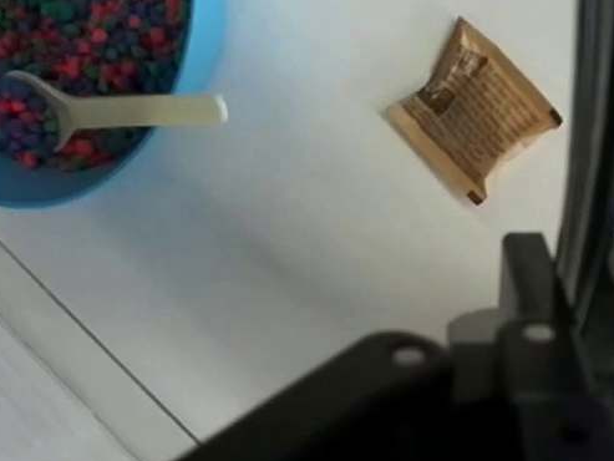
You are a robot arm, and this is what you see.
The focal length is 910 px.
If you measured straight from the surface at 305,323 to the pale cream spoon at pixel 141,112 with a ruler, what would you get? (in centimeters) No need to be exact. Answer: Straight line: 12 centimetres.
From where this photo was taken, how far away is the pale cream spoon at pixel 141,112? (in centimeters) No need to be exact. Answer: It's about 34 centimetres away.
What's the camera depth reading for the surface at 516,140? (in centimeters) No need to be exact. Answer: Looks like 34 centimetres.
Which is closer: the surface at 602,66, the surface at 151,268? Answer: The surface at 602,66, I think.
I'd like the distance from the camera to the surface at 593,236. (in centimeters) No need to be exact. Answer: Maybe 15 centimetres.
The surface at 514,67 — depth? (in centimeters) No need to be exact. Answer: Approximately 34 centimetres.
What's the depth of the surface at 305,323 in this frame? (in centimeters) No need to be exact. Answer: It's roughly 41 centimetres from the lens.
